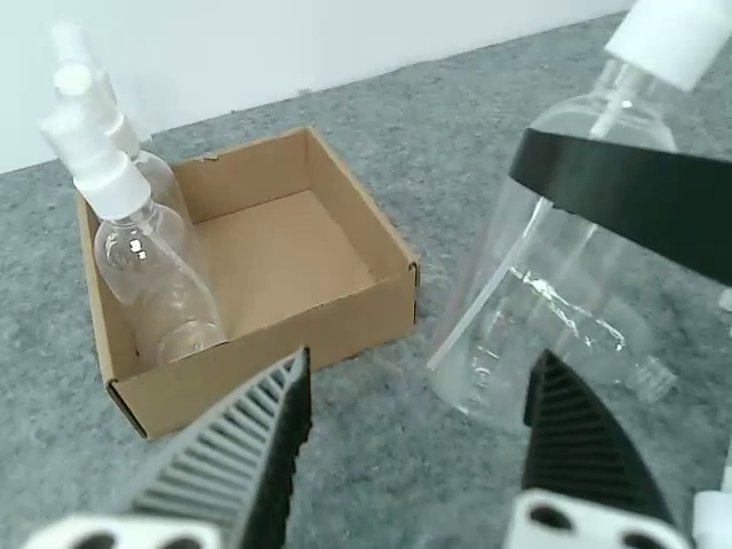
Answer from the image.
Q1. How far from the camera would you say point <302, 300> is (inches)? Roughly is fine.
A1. 14 inches or so.

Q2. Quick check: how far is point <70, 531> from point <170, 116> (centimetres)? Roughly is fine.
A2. ~53 centimetres

